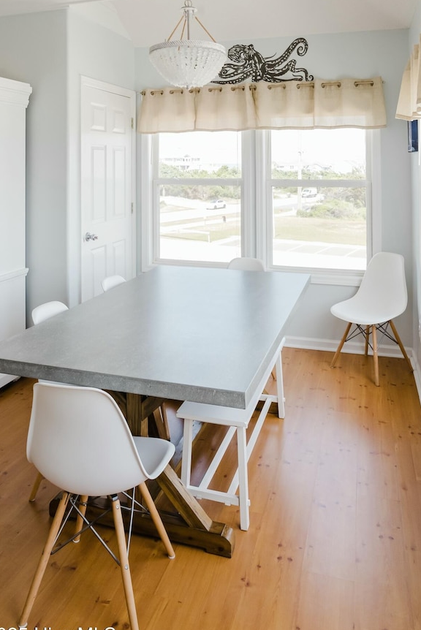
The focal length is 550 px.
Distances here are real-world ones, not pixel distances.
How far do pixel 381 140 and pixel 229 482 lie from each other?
302 centimetres

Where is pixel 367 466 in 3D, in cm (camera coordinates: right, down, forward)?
(77, 75, 272)

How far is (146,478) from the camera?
171 centimetres

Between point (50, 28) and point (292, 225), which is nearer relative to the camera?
point (50, 28)

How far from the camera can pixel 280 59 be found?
441 cm

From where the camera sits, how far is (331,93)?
4.29 meters

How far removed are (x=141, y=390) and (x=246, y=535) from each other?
0.87 meters

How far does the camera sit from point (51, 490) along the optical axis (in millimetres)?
2484

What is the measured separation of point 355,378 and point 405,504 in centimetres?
165

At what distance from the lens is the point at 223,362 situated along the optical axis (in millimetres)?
1868

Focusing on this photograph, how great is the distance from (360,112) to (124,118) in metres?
1.92

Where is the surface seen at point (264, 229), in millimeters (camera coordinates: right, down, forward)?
(463, -734, 4735)

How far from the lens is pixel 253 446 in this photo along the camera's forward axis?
280 cm

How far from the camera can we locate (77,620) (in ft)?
5.69

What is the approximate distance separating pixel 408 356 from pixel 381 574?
2.66m

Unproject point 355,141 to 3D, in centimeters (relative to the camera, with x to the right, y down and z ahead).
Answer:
(116, -139, 441)

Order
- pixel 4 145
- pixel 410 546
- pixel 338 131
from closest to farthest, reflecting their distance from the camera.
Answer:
pixel 410 546 → pixel 4 145 → pixel 338 131

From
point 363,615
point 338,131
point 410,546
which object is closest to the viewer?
point 363,615

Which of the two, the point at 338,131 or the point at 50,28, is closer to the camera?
the point at 50,28

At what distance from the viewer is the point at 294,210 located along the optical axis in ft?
15.3

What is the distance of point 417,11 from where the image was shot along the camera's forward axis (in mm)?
3682

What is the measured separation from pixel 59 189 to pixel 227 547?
9.12 feet

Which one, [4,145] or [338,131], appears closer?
[4,145]
